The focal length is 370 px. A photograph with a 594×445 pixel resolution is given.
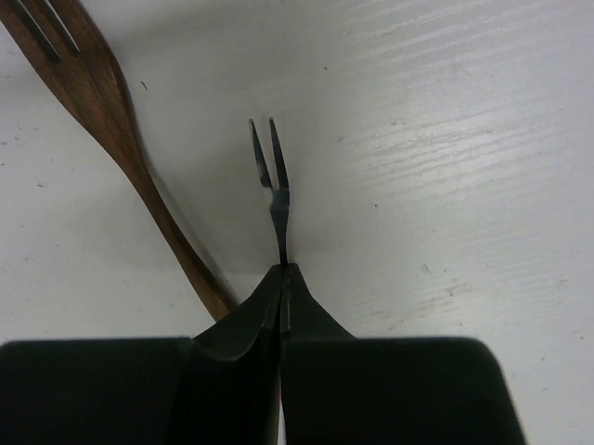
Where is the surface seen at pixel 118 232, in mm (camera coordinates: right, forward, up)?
(-73, 147, -3)

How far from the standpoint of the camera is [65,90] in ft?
0.373

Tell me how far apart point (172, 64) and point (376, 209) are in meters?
0.084

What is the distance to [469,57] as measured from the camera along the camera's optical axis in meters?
0.107

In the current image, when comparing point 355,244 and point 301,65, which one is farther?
point 355,244

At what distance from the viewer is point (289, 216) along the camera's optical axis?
0.140 m

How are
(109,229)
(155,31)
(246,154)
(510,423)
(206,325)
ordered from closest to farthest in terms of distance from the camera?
(510,423), (155,31), (246,154), (109,229), (206,325)

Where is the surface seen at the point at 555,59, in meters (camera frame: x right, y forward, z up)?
(0.075, 0.106, 0.048)

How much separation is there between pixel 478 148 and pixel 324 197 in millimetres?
55

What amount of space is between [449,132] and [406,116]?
0.052ft

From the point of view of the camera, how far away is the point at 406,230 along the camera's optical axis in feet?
0.464

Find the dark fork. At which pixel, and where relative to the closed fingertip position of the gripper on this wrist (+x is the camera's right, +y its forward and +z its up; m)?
[276,190], offset (-0.003, -0.016, 0.032)

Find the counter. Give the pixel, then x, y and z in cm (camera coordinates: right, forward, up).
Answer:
(418, 139), at (4.0, 12.1, 2.8)

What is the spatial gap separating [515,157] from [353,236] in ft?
0.205

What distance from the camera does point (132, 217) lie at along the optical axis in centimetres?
14.3

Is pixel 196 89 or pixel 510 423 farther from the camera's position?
pixel 196 89

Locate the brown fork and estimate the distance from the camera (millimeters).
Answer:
[139, 177], 129 millimeters

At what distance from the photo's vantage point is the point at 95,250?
15.3 centimetres

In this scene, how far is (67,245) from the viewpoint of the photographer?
0.499 feet

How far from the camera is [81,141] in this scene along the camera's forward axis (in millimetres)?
126
